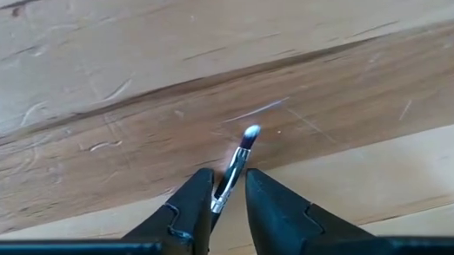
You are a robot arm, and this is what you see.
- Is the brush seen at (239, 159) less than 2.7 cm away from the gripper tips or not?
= Yes
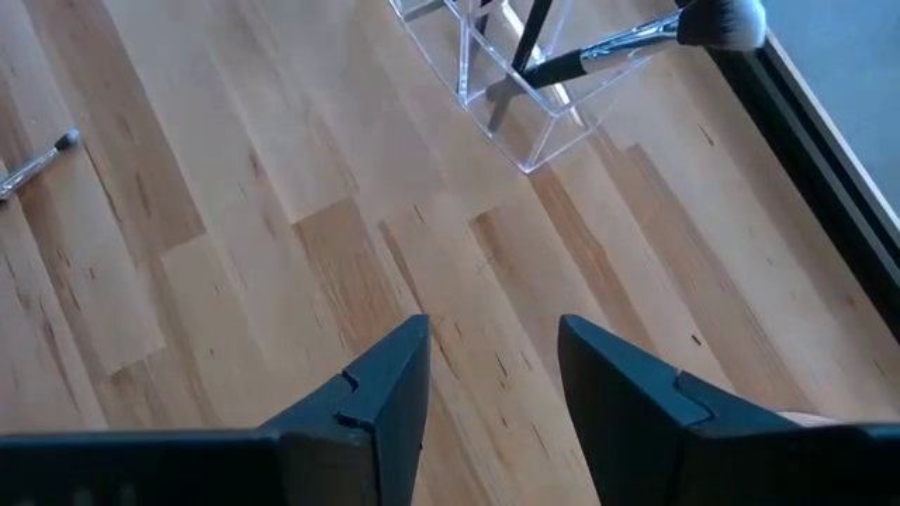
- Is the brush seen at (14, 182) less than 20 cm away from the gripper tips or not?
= No
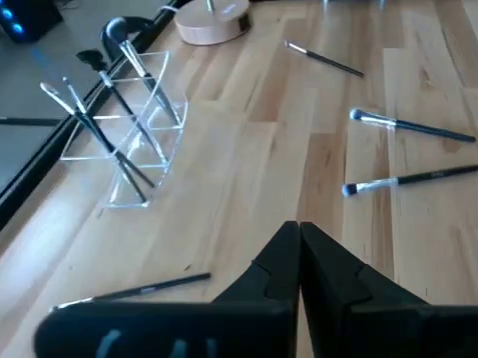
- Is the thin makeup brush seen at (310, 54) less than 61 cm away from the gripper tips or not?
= Yes
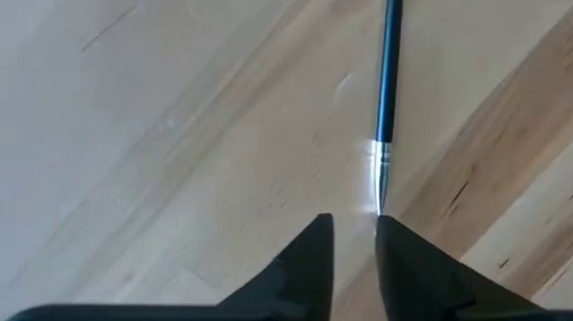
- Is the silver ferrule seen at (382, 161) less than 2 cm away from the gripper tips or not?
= No
